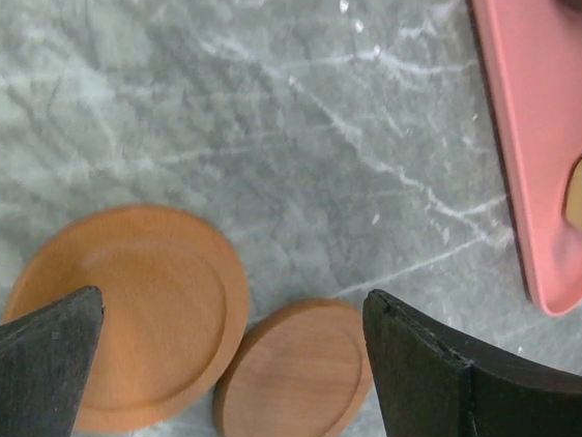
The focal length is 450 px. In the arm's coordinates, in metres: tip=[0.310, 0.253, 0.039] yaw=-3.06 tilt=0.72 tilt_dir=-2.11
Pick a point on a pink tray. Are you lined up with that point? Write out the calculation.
Pink tray: at (572, 92)
Spot straight below the gripper: (204, 272)
Error right in the picture ≈ 0.226 m
Error up in the picture ≈ 0.067 m
Picture right, in the arm's axes = (cos(yaw), sin(yaw)) = (cos(-3.06), sin(-3.06)) = (-0.997, -0.082)
Picture up, in the arm's axes = (-sin(yaw), cos(yaw)) = (0.082, -0.997)
Move = error right · picture right + error up · picture up = 0.226 · (-0.997, -0.082) + 0.067 · (0.082, -0.997) = (-0.220, -0.085) m
Goal = tip + move = (0.310, 0.253) + (-0.220, -0.085) = (0.090, 0.168) m
Distance to move = √((-0.220)² + (-0.085)²) = 0.236 m
Lined up (within 0.02 m)? 0.236 ≥ 0.02, so no
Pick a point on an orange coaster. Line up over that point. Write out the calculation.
Orange coaster: at (142, 251)
Spot straight below the gripper: (204, 272)
Error right in the picture ≈ -0.022 m
Error up in the picture ≈ 0.013 m
Picture right, in the arm's axes = (cos(yaw), sin(yaw)) = (cos(-3.06), sin(-3.06)) = (-0.997, -0.082)
Picture up, in the arm's axes = (-sin(yaw), cos(yaw)) = (0.082, -0.997)
Move = error right · picture right + error up · picture up = -0.022 · (-0.997, -0.082) + 0.013 · (0.082, -0.997) = (0.023, -0.011) m
Goal = tip + move = (0.310, 0.253) + (0.023, -0.011) = (0.333, 0.242) m
Distance to move = √(0.023² + (-0.011)²) = 0.025 m
Lined up before the move (within 0.02 m)? 0.025 ≥ 0.02, so no
